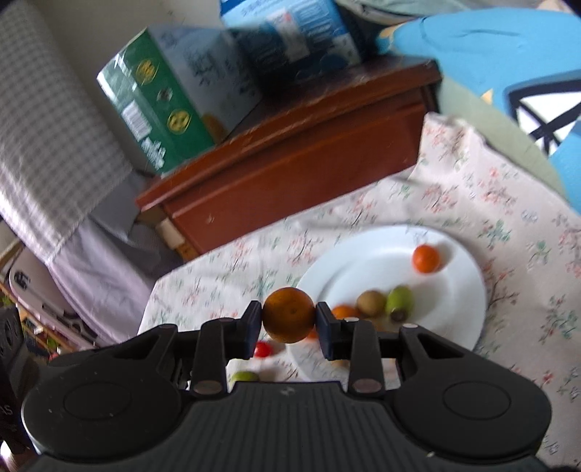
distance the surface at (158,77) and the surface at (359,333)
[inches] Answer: 14.2 inches
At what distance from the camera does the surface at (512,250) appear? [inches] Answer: 8.3 inches
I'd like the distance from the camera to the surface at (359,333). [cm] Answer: 8.6 centimetres
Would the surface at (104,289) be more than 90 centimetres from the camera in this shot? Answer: no
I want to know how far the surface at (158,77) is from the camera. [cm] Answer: 27.1 centimetres
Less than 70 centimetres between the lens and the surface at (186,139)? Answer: yes
